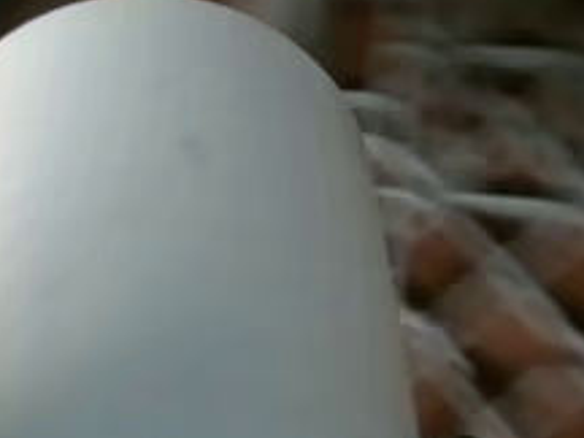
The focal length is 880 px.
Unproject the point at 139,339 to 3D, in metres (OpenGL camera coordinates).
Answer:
(-0.014, -0.011, -0.080)

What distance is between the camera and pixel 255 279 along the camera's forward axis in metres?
0.09

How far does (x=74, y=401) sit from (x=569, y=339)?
27.2 cm

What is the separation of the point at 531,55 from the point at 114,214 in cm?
27.5

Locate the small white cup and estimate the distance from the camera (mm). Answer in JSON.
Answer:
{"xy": [155, 317], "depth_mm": 81}

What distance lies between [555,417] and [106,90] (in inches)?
10.32

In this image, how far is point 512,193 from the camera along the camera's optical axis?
32.9 centimetres

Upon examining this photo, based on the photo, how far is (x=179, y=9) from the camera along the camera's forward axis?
0.11 meters

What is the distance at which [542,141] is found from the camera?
0.33m

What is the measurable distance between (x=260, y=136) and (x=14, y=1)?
31.3 centimetres

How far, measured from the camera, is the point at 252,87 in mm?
104

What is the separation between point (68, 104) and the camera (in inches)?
3.80

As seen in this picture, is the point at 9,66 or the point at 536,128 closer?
the point at 9,66

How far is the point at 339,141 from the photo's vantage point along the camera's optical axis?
110 millimetres

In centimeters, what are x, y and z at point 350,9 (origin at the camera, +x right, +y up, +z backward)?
(2.1, 8.2, -35.2)

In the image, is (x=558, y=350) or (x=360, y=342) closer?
(x=360, y=342)

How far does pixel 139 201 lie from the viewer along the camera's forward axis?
0.289ft

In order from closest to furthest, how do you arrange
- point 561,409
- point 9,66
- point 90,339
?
point 90,339
point 9,66
point 561,409
